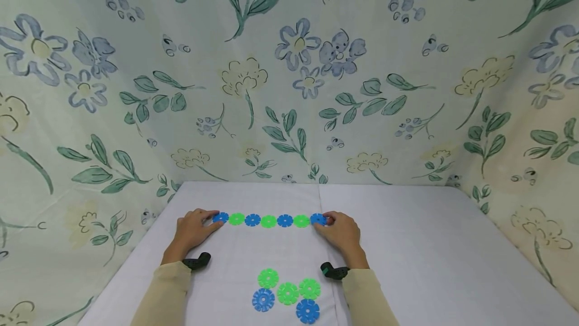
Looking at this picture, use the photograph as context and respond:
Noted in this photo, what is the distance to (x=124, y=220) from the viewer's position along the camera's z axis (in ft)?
1.774

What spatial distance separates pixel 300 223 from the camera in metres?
0.629

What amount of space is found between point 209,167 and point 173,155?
0.124 m

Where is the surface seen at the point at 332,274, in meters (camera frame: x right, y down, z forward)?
(0.105, 0.279, 0.479)

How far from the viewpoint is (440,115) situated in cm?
59.1

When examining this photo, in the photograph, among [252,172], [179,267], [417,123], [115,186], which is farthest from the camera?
[252,172]

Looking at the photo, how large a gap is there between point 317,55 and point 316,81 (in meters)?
0.066

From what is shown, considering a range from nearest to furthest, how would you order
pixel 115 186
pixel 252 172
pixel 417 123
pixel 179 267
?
pixel 179 267
pixel 115 186
pixel 417 123
pixel 252 172

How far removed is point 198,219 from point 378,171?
0.598m

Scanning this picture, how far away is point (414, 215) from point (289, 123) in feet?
1.689

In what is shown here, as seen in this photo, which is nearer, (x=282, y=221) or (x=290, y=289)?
(x=290, y=289)

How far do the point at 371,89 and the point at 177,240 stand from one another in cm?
66.0

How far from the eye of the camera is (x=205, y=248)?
1.840 feet

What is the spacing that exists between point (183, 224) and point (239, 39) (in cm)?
53.7

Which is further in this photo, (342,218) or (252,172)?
(252,172)

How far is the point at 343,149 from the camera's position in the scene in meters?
0.678

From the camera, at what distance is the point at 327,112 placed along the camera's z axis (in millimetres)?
598

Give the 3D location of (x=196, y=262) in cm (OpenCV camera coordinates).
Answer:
(-21.0, 26.2, 50.3)

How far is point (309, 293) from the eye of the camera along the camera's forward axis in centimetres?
47.0

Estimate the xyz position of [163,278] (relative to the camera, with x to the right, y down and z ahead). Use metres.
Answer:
(-0.252, 0.265, 0.440)

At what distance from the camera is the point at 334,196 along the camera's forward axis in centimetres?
72.0

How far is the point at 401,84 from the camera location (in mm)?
539

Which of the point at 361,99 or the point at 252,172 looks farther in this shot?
the point at 252,172
